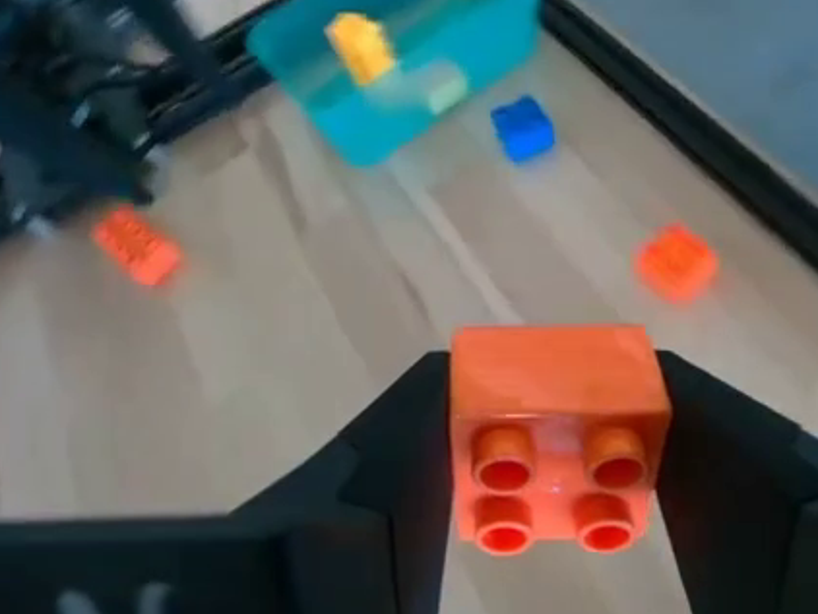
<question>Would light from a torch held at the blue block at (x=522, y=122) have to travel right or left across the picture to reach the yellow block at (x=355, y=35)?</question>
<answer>Left</answer>
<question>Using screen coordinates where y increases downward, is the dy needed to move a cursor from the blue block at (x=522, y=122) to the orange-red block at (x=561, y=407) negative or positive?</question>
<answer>Positive</answer>
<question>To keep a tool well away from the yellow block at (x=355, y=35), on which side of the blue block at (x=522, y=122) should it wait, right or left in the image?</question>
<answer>Right</answer>
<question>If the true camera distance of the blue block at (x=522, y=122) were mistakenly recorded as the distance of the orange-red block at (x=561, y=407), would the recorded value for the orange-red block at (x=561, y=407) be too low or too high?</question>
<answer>Too high</answer>
